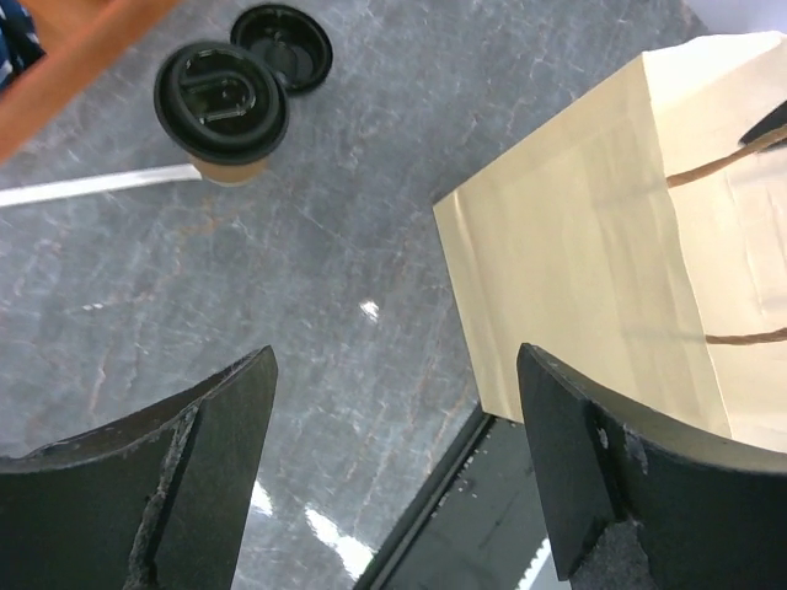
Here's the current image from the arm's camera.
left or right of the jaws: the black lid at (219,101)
left

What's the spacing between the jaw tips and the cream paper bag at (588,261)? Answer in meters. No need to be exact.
0.18 meters

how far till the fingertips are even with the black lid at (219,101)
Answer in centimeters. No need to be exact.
23 centimeters

